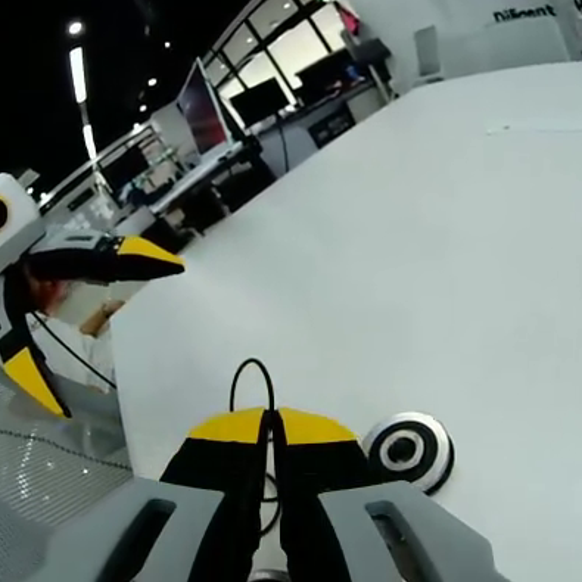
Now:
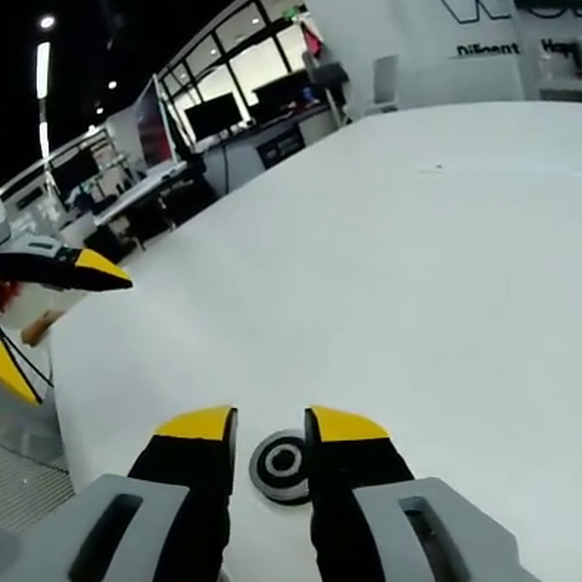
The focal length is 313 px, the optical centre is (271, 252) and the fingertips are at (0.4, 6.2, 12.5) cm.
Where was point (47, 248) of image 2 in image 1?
[86, 240]
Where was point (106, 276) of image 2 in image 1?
[155, 262]
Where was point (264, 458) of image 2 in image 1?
[378, 449]
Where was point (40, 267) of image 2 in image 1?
[80, 261]
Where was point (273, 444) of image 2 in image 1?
[386, 432]
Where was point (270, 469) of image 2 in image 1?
[385, 461]
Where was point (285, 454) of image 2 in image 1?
[403, 442]
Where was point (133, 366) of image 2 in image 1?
[196, 355]
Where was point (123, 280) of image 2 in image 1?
[174, 265]
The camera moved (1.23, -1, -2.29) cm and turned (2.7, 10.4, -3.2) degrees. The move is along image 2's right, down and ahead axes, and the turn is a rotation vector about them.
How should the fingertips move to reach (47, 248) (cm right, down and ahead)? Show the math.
In image 1: (86, 240)
Lens distortion: too large to triangulate
Depth by eye ≈ 20.1 cm
Right of the camera ≈ -17.7 cm
Down from the camera ≈ -0.3 cm
Offset = (right, down, depth) - fingertips = (-17.7, -0.3, 20.1) - (0.4, 6.2, 12.5) = (-18.1, -6.5, 7.6) cm
Between the fingers? no
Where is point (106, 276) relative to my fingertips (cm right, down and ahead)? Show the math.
In image 1: (155, 262)
Lens distortion: too large to triangulate
Depth by eye ≈ 20.1 cm
Right of the camera ≈ -11.8 cm
Down from the camera ≈ 1.7 cm
Offset = (right, down, depth) - fingertips = (-11.8, 1.7, 20.1) - (0.4, 6.2, 12.5) = (-12.2, -4.5, 7.6) cm
Between the fingers? no
